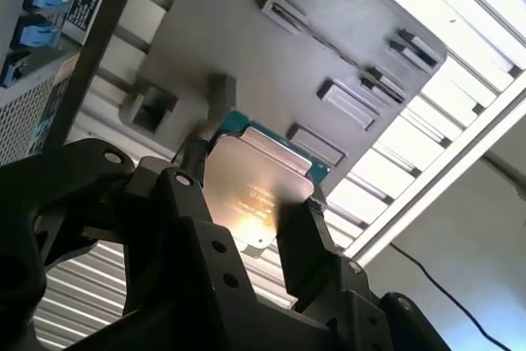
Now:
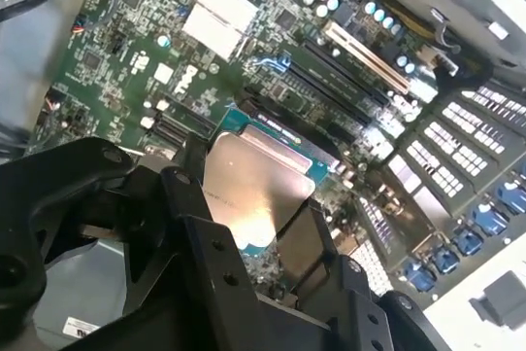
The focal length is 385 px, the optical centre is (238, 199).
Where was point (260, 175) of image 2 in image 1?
moved
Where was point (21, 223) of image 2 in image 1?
on the gripper
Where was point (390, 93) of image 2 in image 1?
out of view
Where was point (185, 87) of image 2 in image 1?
out of view
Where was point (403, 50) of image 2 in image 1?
out of view
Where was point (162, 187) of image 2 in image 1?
on the gripper
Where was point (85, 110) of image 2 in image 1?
out of view
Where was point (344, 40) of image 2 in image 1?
out of view
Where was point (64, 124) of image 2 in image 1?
out of view
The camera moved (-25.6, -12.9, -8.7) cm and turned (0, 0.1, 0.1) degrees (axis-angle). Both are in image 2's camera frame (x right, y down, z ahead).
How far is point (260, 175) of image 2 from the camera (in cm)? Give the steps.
Same point in image 1: it moved, so can't triangulate
Depth by eye: about 14.0 cm
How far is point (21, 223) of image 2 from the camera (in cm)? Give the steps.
Same point in image 1: it moves with the camera, so can't triangulate
Depth by eye: about 7.1 cm
